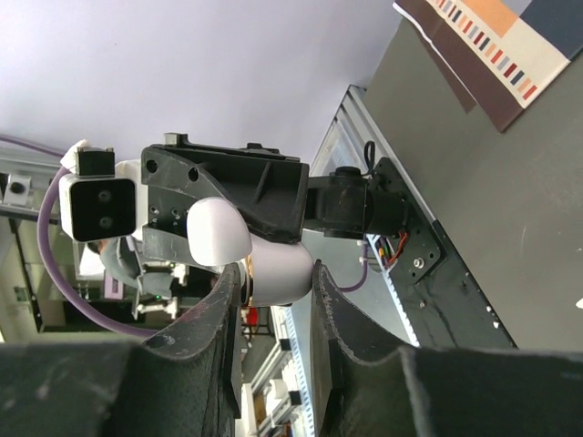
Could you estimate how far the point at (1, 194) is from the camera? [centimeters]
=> About 66.1 centimeters
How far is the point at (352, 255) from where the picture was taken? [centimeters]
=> About 62.9 centimeters
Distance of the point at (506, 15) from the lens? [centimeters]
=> About 38.0 centimeters
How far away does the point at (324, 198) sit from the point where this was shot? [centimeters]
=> About 43.6 centimeters
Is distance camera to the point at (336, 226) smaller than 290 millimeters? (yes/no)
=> No
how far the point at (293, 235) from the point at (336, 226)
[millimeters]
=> About 289 millimeters
